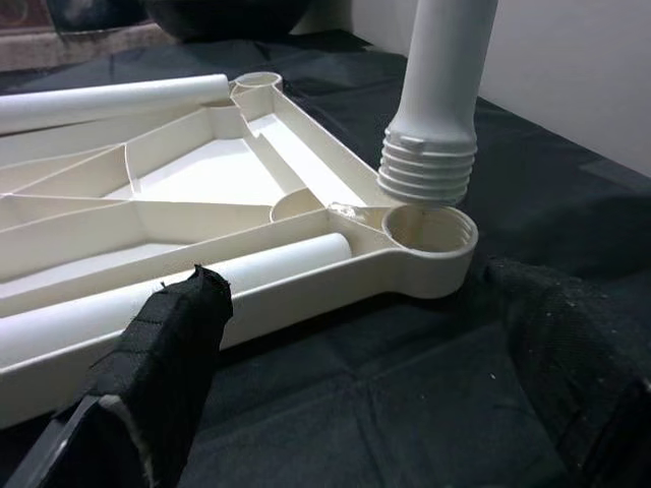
est. distance the spot at (x=185, y=395) to the spot at (x=288, y=362) (cm) ... 14.1
est. distance the spot at (x=240, y=106) to the spot at (x=61, y=66) (cm) ... 46.8
distance to the spot at (x=61, y=66) minus distance to the spot at (x=455, y=241) (cm) ... 44.7
viewer distance to the spot at (x=361, y=122) (cm) ... 46.1
Euclidean the spot at (x=175, y=240)–the spot at (x=361, y=122) (cm) ... 26.1
z offset the spot at (x=240, y=106) from the spot at (x=185, y=395) (cm) ... 36.2
